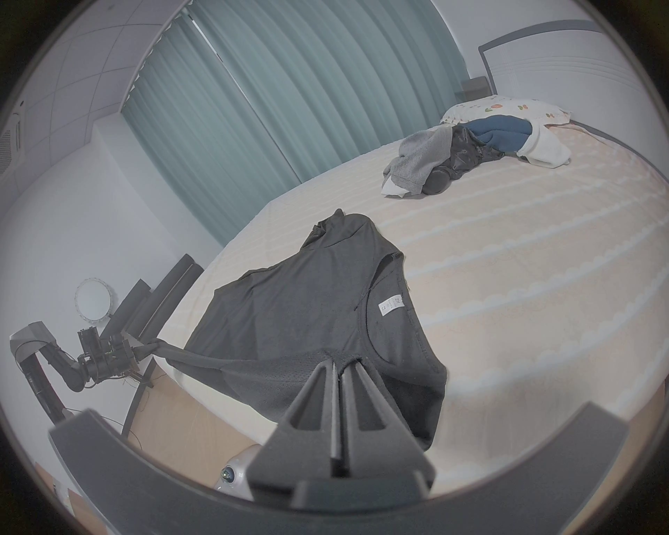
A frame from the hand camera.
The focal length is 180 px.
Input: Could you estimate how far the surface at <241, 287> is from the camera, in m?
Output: 0.465 metres
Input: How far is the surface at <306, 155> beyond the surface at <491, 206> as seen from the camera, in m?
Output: 1.184 metres
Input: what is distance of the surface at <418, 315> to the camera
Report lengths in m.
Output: 0.193 metres
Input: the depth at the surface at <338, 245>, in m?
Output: 0.380 metres
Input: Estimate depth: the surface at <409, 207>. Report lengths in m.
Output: 0.359 metres
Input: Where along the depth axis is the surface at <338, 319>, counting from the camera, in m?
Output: 0.243 metres
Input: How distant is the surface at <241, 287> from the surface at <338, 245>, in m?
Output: 0.297 metres
